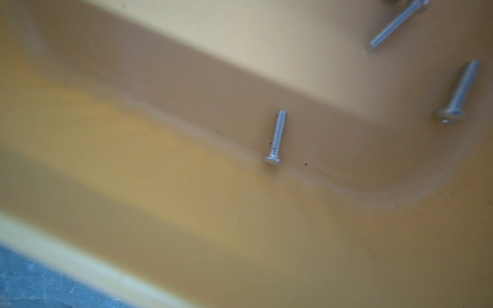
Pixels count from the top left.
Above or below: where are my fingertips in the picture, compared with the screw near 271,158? Below
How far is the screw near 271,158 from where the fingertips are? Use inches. About 2.0 in
